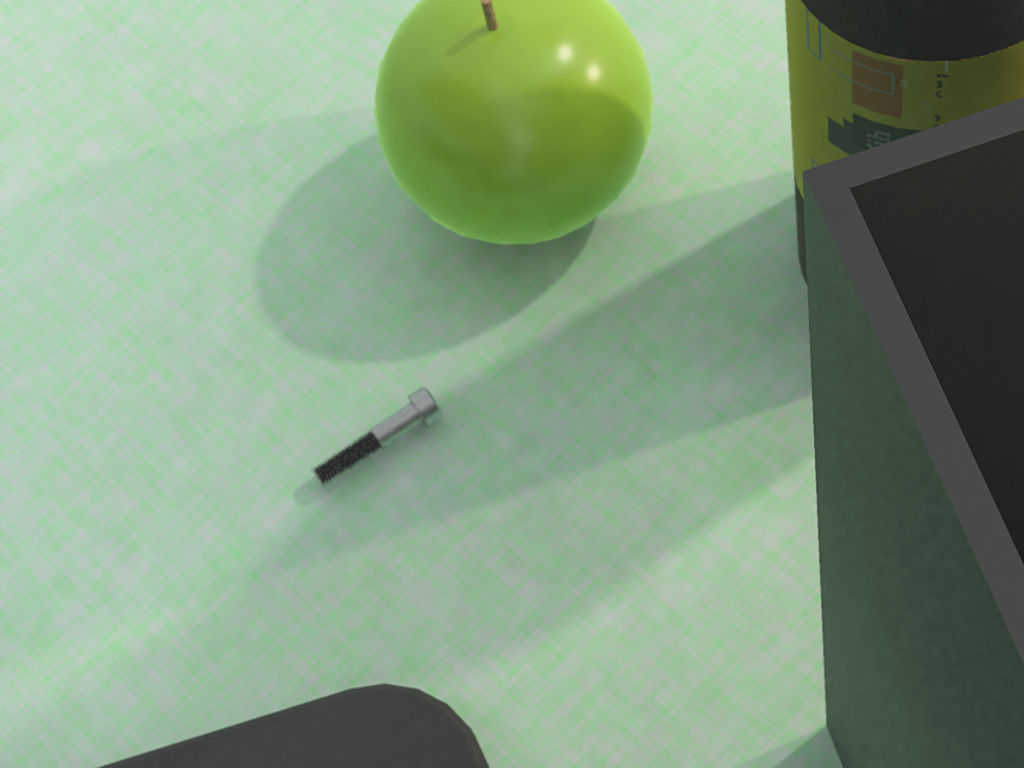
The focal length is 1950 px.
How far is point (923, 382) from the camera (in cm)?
22.1
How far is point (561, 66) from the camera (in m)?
0.450
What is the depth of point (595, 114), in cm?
45.3
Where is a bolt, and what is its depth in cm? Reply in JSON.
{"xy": [382, 434], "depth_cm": 47.2}
